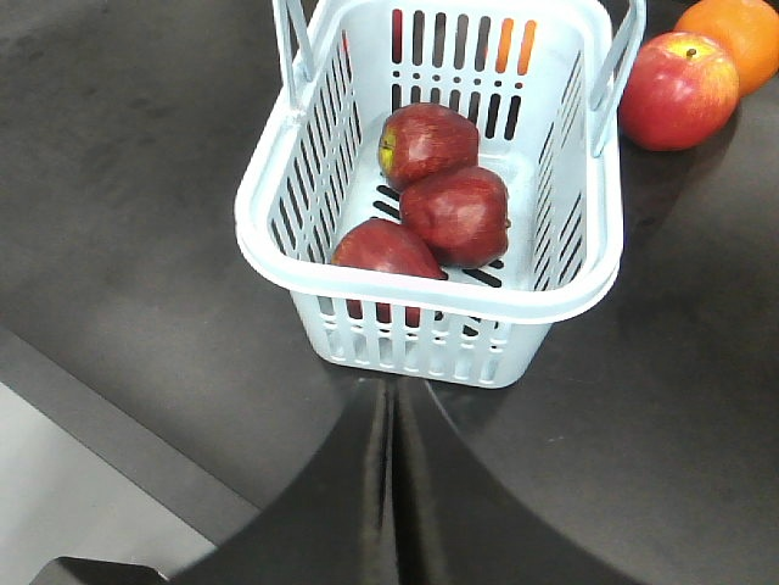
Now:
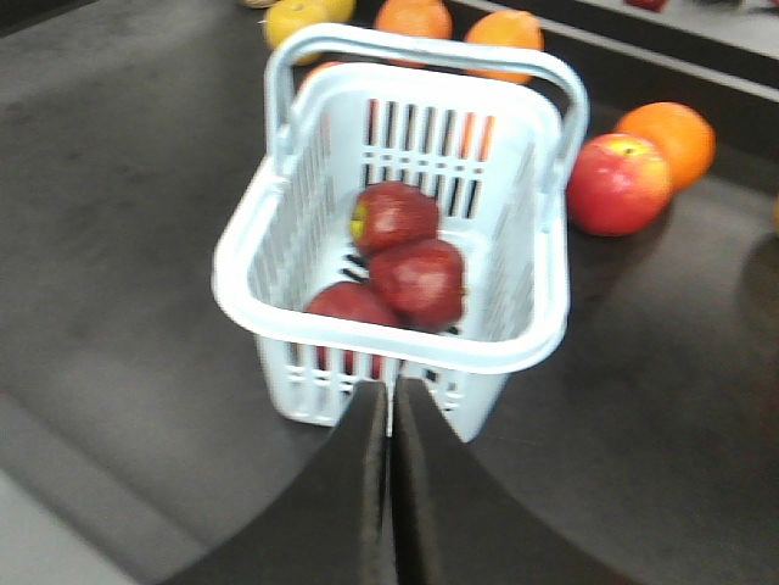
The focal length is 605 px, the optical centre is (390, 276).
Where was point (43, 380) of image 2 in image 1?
[79, 331]
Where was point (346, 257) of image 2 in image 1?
[378, 189]
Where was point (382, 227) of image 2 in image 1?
[414, 155]
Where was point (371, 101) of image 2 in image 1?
[395, 12]
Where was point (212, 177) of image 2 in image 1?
[234, 107]
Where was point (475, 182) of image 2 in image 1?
[516, 98]
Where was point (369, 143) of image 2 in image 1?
[395, 60]
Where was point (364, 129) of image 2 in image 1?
[389, 45]
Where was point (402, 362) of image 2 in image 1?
[438, 313]
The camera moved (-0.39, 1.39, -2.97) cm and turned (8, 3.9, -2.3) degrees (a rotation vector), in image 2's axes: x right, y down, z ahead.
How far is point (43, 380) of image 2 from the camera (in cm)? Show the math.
Same point in image 1: (79, 331)
Lens distortion: small
Without the rotation = (79, 331) rotated by (-8, -3.9, 2.3) degrees = (13, 407)
Disparity in x = 13 - 43 = -30 px
Pixels from centre = 13 - 390 = -377 px
Depth = (focal length × move right - pixels from centre × move ahead) / disparity = (605 × (-0.39) - (-377) × (-2.97)) / (-30) = (-235.95 - 1119.69) / (-30) = -1355.64 / (-30) = 45.2 cm
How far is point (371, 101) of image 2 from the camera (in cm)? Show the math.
Same point in image 1: (395, 12)
Lens distortion: small
Without the rotation = (395, 12) rotated by (-8, -3.9, 2.3) degrees = (363, 107)
Disparity in x = 363 - 371 = -8 px, too small to triangulate
Depth by eye ≈ 50.8 cm
